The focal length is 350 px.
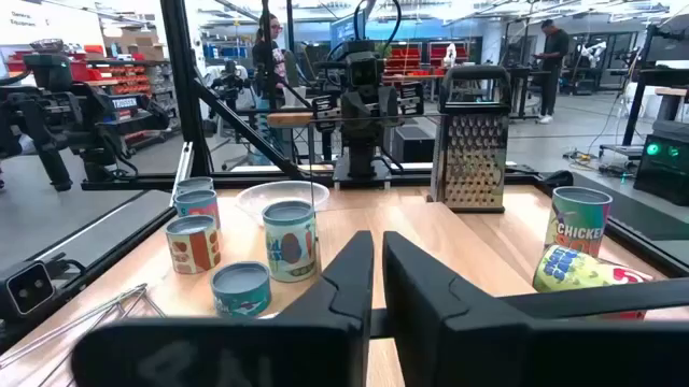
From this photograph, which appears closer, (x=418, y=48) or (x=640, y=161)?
(x=640, y=161)

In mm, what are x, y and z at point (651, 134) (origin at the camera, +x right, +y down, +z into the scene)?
(2866, -550, 3223)

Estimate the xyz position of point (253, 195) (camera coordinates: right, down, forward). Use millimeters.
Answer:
(-161, 2, 627)

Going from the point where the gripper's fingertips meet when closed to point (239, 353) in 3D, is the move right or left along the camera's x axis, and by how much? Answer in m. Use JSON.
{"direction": "left", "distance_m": 0.021}

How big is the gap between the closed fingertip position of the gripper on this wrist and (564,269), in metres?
0.316

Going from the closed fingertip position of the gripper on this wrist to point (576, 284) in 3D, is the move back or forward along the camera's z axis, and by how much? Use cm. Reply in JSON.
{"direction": "forward", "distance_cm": 22.1}

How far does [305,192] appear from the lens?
660 mm

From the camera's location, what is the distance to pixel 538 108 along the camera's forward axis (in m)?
5.353

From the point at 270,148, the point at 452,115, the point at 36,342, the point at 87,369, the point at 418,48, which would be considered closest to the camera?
the point at 87,369

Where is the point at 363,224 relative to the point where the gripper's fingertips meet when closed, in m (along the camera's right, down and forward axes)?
(0.016, 0.022, 0.370)

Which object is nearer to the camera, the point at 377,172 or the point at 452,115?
the point at 452,115

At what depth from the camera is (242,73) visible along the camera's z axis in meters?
2.394

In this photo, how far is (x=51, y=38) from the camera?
3.783 m

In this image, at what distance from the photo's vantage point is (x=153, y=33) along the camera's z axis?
4.604 meters

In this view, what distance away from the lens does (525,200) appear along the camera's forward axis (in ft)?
2.173

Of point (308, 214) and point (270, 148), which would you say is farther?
point (270, 148)

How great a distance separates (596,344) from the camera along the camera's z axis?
0.034 metres

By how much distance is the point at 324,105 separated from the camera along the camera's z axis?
23.40 inches

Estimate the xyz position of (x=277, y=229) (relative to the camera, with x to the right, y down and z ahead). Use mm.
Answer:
(-77, 41, 410)

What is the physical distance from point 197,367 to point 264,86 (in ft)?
8.552

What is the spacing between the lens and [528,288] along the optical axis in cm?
32.8

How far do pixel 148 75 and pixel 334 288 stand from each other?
5419 millimetres

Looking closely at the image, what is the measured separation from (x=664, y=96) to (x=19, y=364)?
15.430 feet

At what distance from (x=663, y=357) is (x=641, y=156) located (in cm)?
438.5

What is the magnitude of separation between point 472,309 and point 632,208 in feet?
12.620

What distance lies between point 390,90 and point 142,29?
515.3 centimetres

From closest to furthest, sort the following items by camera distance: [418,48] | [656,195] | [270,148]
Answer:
[270,148], [656,195], [418,48]
